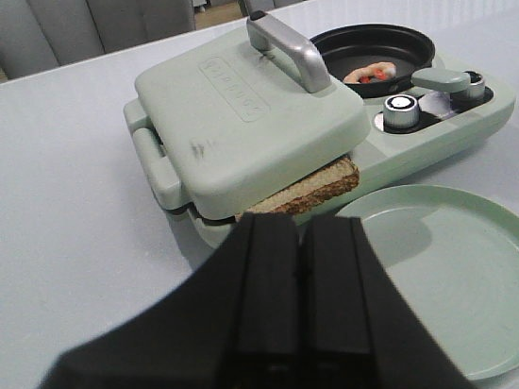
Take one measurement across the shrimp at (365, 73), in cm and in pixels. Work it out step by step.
Actual span ≈ 5.9 cm
Opposite edges: (345, 77), (396, 68)
Span in the image = √((396 − 345)² + (77 − 68)²) = 52 px
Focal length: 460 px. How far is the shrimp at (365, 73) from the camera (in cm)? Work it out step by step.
Depth = focal length × actual span ÷ span in the image = 460 × 5.9 ÷ 52 = 52.2 cm
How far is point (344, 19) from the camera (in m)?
0.865
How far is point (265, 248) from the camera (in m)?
0.100
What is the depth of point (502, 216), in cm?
39.7
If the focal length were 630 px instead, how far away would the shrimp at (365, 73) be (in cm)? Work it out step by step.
Depth = focal length × actual span ÷ span in the image = 630 × 5.9 ÷ 52 = 71.5 cm
